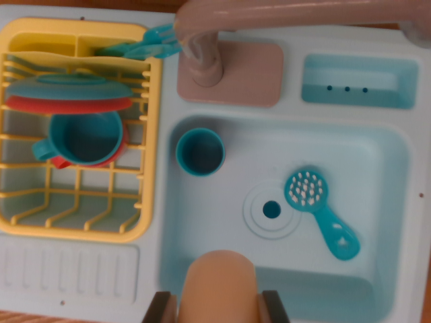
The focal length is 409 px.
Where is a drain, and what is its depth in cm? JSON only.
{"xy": [272, 209], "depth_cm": 41.2}
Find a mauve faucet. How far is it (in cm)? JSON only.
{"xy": [202, 60], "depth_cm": 26.2}
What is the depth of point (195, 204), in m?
0.413
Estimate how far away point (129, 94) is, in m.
0.338
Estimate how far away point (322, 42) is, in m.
0.339
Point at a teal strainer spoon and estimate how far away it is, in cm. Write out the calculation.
Pixel: (319, 209)
Edge pixels: (291, 174), (359, 251)
Size in the image = √((359 − 291)² + (251 − 174)²) = 103 px
Physical size ≈ 9.9 cm
Distance from the camera = focal length × physical size / size in the image = 409 × 9.9 / 103 = 39.3 cm
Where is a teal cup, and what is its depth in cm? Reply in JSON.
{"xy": [200, 153], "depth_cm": 39.9}
